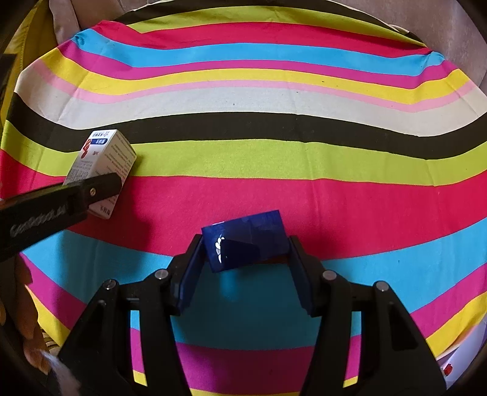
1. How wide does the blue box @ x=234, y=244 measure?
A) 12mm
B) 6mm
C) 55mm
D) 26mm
D) 26mm
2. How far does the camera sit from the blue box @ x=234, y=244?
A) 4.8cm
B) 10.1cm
B) 10.1cm
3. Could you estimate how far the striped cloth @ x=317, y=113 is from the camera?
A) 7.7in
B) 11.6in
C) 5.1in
A) 7.7in
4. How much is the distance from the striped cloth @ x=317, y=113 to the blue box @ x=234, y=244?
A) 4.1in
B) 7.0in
B) 7.0in
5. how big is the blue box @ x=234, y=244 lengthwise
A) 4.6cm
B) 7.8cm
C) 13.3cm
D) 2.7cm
A) 4.6cm
